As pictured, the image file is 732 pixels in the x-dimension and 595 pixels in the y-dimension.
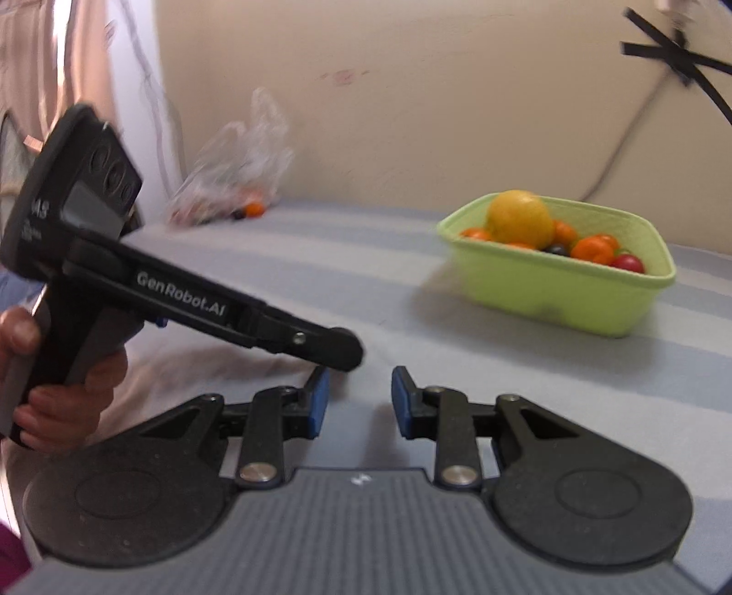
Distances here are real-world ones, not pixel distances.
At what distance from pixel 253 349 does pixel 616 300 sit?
0.234 metres

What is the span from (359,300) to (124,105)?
786mm

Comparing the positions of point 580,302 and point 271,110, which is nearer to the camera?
point 580,302

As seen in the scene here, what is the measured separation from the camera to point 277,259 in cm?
35.3

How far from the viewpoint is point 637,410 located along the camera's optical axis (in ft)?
0.402

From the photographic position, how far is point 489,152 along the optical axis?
40.8 cm

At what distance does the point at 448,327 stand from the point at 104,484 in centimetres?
20.1

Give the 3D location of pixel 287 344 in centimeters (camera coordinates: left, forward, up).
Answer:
(3.0, 13.4, -2.0)

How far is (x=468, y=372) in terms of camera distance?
0.174m

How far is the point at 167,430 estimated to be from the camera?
6.8 centimetres

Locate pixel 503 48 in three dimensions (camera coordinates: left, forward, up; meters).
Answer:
(-0.184, 0.322, 0.318)

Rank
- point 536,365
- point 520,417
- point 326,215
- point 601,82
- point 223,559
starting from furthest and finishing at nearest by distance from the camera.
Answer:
1. point 326,215
2. point 601,82
3. point 536,365
4. point 520,417
5. point 223,559

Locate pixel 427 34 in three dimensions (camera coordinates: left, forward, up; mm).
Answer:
(-92, 359, 361)

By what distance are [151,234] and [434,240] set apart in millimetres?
523

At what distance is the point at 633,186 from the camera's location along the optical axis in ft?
1.036

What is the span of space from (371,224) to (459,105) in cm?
20.9

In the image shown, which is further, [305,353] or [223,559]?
[305,353]

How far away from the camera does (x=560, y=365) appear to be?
0.165 m

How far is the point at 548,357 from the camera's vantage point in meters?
0.173

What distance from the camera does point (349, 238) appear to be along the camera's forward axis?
1.272 feet

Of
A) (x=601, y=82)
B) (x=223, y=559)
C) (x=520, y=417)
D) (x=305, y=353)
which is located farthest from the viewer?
(x=601, y=82)

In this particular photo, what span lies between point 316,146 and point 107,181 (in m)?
0.464

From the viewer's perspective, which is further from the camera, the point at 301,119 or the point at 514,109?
the point at 301,119
